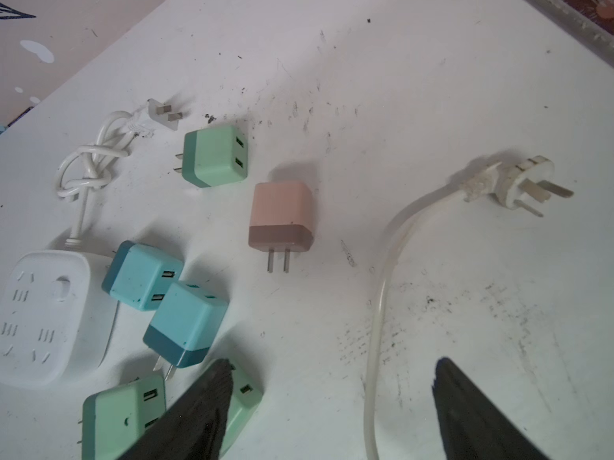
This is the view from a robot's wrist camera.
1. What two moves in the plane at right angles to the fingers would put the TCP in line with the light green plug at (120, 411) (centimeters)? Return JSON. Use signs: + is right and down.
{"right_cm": -14.4, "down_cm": 10.4}
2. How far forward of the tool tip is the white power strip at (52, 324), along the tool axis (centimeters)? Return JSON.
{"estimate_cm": 9.0}
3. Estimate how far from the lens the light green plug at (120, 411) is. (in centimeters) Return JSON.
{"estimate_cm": 18.1}
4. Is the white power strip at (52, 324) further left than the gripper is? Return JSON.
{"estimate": true}
